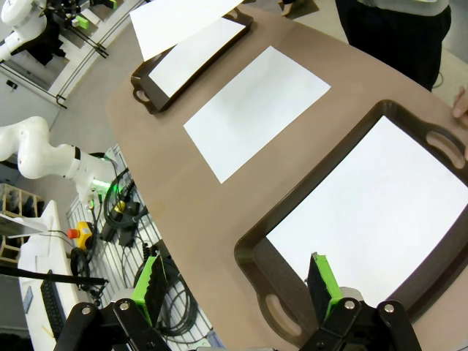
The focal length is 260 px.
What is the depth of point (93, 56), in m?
3.321
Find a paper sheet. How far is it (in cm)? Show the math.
Location: (273, 89)
Opposite edges: (202, 153), (301, 66)
Size in the image = √((301 − 202)² + (153 − 66)²) = 132 px
Actual size ≈ 29.3 cm
Depth = focal length × actual size ÷ size in the image = 260 × 29.3 ÷ 132 = 57.7 cm
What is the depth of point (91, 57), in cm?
331.9
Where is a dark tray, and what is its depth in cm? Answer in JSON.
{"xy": [272, 277], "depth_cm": 41.5}
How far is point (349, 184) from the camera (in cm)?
40.2
